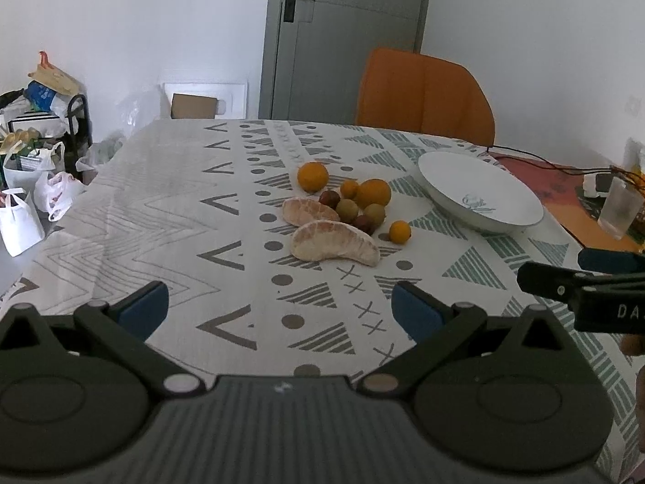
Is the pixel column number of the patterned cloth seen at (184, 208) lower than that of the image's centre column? Yes
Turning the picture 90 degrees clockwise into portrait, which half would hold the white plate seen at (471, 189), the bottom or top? Bottom
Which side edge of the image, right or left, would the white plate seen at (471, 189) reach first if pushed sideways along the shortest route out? Right
